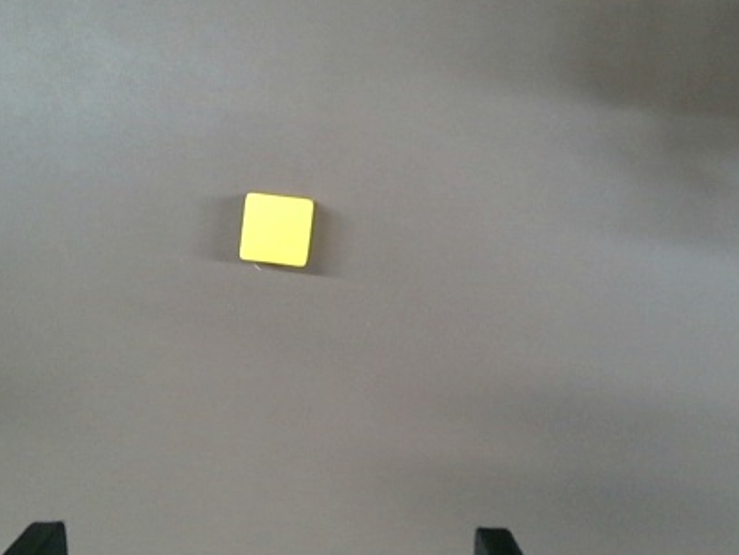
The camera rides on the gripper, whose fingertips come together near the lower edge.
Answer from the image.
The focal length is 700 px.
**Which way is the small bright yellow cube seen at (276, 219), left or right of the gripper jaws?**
Left

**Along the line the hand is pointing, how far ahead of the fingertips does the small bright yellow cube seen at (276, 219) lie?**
14.2 inches

